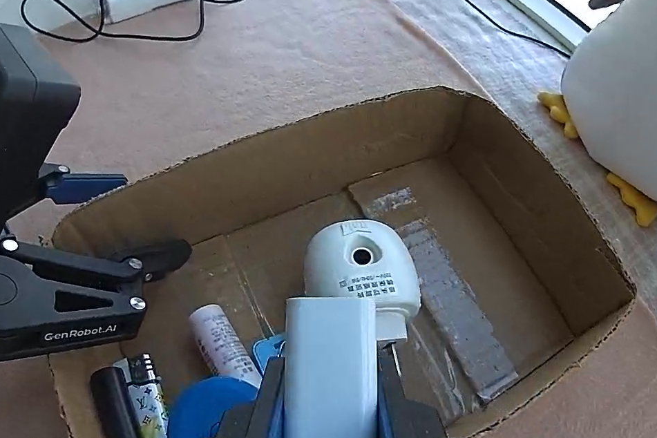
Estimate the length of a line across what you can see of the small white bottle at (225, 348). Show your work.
Physical span ≈ 2.0 cm
Opposite edges: (205, 362), (240, 339)
Apparent span = √((240 - 205)² + (362 - 339)²) = 42 px
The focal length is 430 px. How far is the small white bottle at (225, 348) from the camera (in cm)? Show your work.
Distance from the camera = focal length · physical span / apparent span = 430 · 2.0 / 42 = 20.5 cm
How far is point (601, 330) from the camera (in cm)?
17.6
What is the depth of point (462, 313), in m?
0.230
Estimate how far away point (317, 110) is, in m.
0.309
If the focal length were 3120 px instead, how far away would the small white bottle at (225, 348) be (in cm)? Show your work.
Distance from the camera = focal length · physical span / apparent span = 3120 · 2.0 / 42 = 148.6 cm
